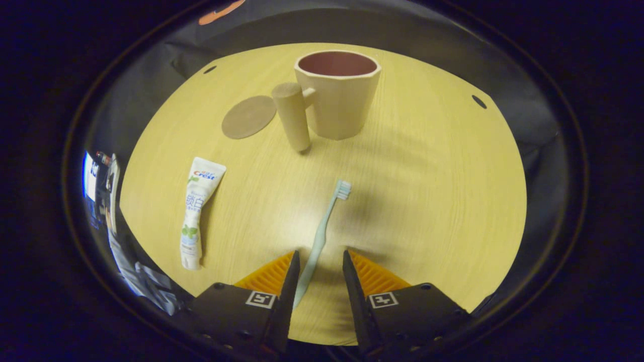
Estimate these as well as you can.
point-to-point distance point x=387, y=167–point x=275, y=229 (m) = 0.14
camera-to-point x=387, y=167 distance (m) = 0.17
distance from camera to point x=453, y=216 (m) = 0.15
depth to point x=274, y=110 (m) = 0.20
Distance (point x=457, y=191, point x=375, y=132) (m) = 0.14
point x=275, y=229 camera depth (m) = 0.16
depth of point x=457, y=191 (m) = 0.16
sensor-to-point x=375, y=132 distance (m) = 0.18
